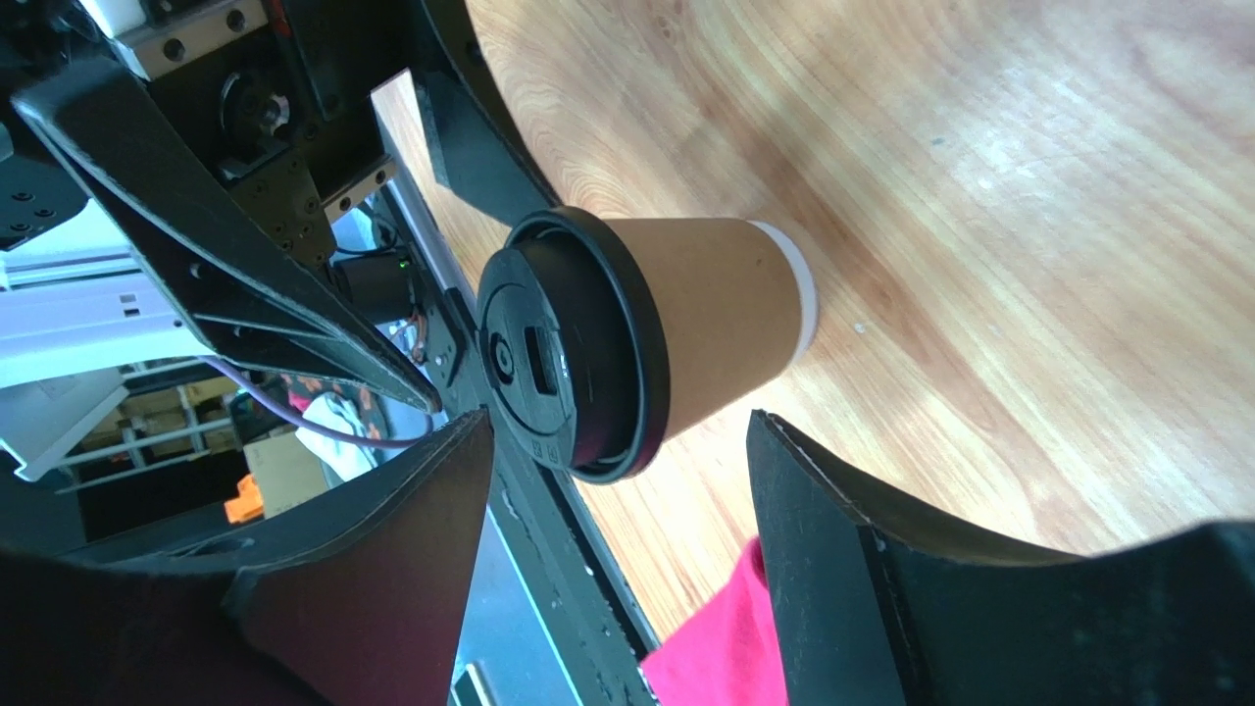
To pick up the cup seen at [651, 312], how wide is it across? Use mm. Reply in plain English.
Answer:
From the image, the width of the cup seen at [651, 312] is estimated at 79 millimetres.
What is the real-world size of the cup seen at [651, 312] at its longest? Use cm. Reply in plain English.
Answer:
A ruler laid along the cup seen at [651, 312] would read about 11.4 centimetres.
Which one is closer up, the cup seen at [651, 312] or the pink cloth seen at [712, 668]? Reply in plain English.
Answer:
Of the cup seen at [651, 312] and the pink cloth seen at [712, 668], nearest the camera position is the cup.
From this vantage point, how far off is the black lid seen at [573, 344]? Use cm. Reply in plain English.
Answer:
The distance from the camera to the black lid seen at [573, 344] is 17.2 centimetres.
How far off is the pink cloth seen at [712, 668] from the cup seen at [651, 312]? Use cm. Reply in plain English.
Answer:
From the cup seen at [651, 312] to the pink cloth seen at [712, 668] it is 21.3 centimetres.
